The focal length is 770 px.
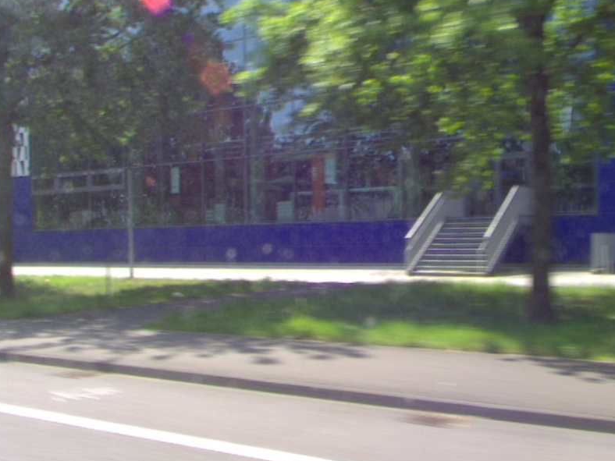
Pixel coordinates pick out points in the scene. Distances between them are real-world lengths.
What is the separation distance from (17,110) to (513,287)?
14.9 metres

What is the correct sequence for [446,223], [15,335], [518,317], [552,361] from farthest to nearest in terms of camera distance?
1. [446,223]
2. [518,317]
3. [15,335]
4. [552,361]

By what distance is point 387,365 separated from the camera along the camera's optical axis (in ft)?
30.1

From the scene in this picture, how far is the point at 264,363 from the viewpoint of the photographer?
31.1 feet

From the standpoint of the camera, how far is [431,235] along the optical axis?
26.5 metres

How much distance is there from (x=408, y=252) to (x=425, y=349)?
14810 mm

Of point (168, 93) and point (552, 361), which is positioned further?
point (168, 93)

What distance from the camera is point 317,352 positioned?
33.4 feet

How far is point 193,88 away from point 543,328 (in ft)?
43.1

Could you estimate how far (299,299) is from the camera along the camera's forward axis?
1703 centimetres

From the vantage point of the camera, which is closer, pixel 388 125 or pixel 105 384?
pixel 105 384

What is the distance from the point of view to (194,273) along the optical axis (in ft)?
98.8

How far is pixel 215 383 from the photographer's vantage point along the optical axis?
8.89 metres

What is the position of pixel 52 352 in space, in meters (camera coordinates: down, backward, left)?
(1.66, -10.89, 3.55)

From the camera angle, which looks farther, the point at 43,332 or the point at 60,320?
the point at 60,320

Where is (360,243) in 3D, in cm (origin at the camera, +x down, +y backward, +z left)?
(54, -3158, -225)

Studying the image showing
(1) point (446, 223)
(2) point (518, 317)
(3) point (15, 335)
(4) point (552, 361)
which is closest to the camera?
(4) point (552, 361)

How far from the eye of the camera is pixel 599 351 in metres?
9.25

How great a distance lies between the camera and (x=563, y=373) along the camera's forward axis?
829 cm

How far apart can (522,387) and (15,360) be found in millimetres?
7157

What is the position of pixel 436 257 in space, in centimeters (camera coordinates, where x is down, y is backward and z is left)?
(87, -2562, -436)

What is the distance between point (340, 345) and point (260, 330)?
1872 mm

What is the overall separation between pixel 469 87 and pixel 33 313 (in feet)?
32.2
